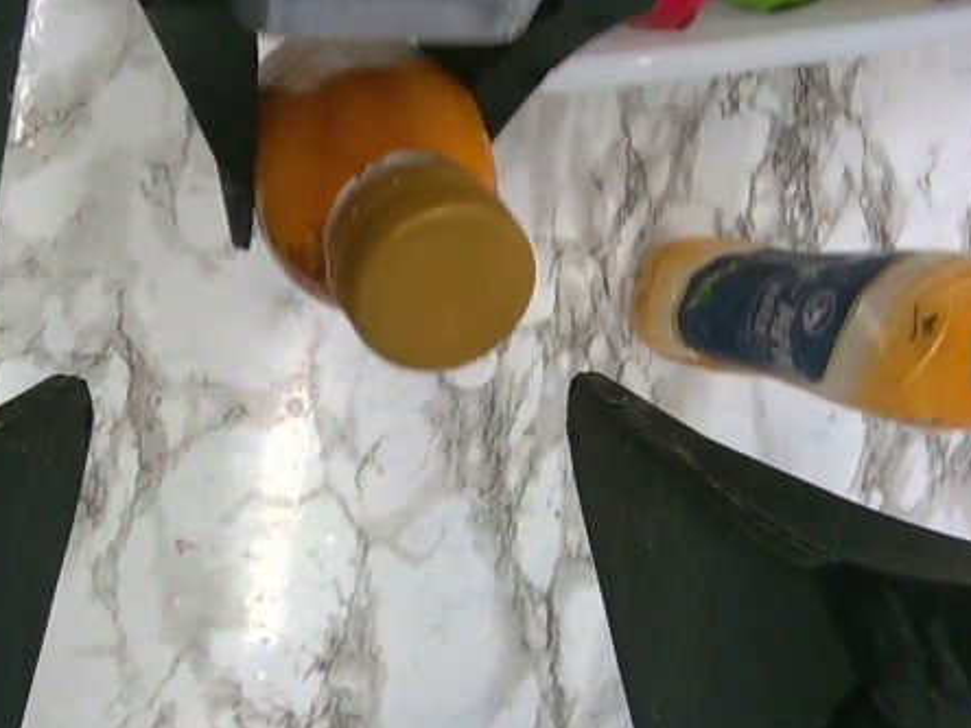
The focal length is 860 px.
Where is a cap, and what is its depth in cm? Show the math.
Position in the image: (429, 256)
Opposite edges: (364, 179), (491, 349)
Apparent size = √((491 − 364)² + (349 − 179)²) = 212 px
Real size ≈ 4.4 cm
Depth = focal length × real size ÷ apparent size = 860 × 4.4 ÷ 212 = 17.8 cm
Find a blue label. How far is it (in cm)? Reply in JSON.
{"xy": [770, 311], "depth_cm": 34.2}
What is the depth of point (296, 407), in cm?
42.1
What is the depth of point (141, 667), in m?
0.416
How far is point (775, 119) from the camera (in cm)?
45.8
